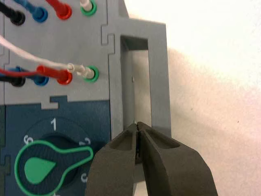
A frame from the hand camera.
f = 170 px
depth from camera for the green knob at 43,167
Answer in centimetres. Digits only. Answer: 12.5
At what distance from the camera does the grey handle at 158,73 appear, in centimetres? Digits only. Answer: 13.6
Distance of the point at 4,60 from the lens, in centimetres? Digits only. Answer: 15.7
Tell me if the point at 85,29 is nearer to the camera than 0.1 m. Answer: No
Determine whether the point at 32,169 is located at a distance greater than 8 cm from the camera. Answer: Yes
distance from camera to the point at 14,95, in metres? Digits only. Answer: 0.154
